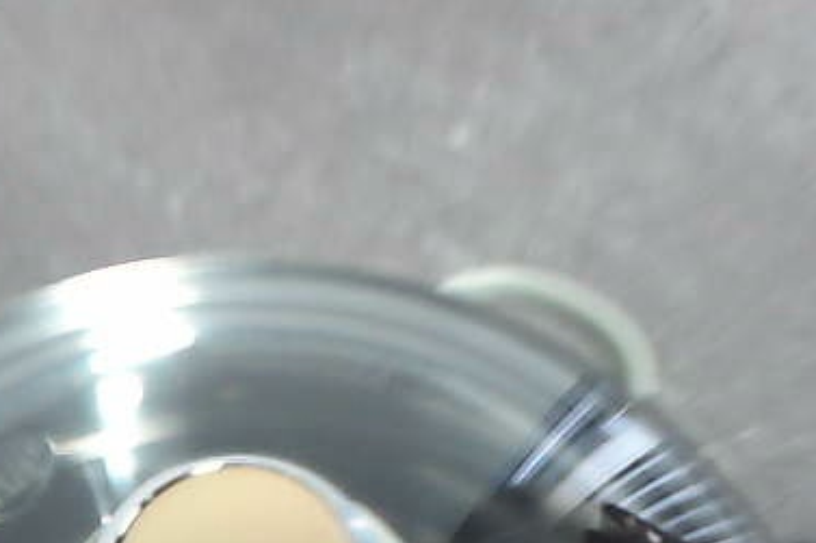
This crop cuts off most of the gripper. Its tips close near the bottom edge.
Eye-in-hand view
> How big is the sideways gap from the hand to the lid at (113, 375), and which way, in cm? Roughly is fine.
Compared with the fingertips, the lid at (113, 375) sits off to the side by 4 cm to the left.
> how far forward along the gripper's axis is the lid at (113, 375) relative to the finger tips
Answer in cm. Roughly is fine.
The approach depth from the fingertips to the lid at (113, 375) is about 12 cm.
